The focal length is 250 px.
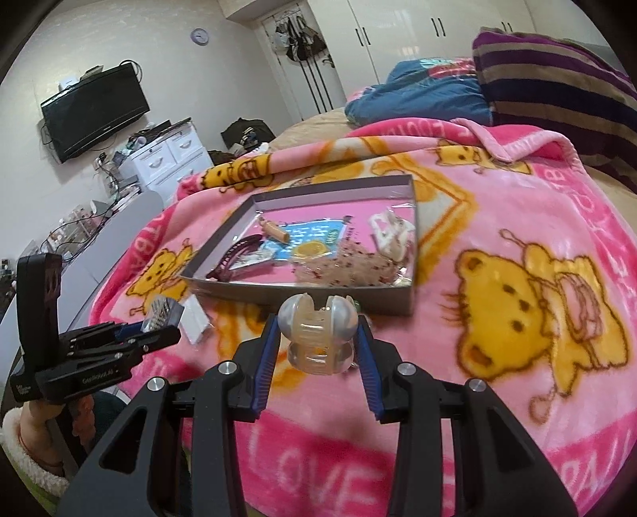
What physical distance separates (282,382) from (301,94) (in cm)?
356.9

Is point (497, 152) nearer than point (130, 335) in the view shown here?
No

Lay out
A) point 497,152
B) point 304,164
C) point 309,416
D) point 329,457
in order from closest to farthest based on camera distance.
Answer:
point 329,457
point 309,416
point 497,152
point 304,164

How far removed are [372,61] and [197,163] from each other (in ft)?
6.54

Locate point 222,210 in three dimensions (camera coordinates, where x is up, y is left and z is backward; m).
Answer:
(0.125, 0.229, -0.550)

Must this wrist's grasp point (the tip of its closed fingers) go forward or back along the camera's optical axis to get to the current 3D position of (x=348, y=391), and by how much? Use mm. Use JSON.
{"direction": "forward", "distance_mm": 48}

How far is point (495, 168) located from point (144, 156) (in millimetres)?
1611

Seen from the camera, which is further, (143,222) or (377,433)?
(143,222)

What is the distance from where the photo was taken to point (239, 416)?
2.44 inches

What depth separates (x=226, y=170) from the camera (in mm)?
573

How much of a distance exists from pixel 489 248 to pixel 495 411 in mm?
241

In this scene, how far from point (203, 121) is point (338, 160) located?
199.3cm

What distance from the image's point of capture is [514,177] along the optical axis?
0.30m

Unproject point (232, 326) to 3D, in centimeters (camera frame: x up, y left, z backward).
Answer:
(-7.6, 10.0, -27.1)

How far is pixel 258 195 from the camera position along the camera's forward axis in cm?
45.7

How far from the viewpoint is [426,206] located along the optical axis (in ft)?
1.08

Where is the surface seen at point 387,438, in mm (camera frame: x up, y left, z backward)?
(-126, -50, -137)

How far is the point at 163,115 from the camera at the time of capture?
141.2cm

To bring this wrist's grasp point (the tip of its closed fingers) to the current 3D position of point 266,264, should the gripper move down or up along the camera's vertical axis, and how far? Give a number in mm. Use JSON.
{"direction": "up", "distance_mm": 34}

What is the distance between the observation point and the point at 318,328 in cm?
10.6

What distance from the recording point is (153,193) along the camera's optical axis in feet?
3.66

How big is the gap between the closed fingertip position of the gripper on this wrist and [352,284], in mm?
96

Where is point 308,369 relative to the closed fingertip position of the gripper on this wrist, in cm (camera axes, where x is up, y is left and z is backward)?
(-1.9, 0.6, 1.1)

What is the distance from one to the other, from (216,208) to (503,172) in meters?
0.63

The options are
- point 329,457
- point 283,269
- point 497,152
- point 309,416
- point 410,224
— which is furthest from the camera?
point 497,152

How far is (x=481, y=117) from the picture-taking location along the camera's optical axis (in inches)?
16.75

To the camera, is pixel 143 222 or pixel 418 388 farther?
pixel 143 222
